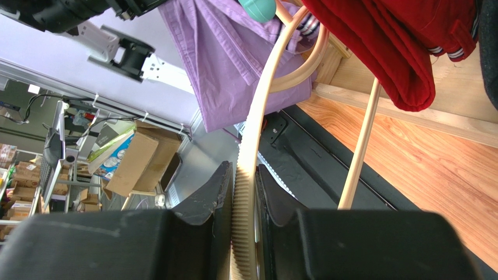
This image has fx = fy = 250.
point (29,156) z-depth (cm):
414
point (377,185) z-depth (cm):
43
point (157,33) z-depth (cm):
75
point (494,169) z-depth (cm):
33
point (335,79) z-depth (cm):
55
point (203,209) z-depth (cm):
8
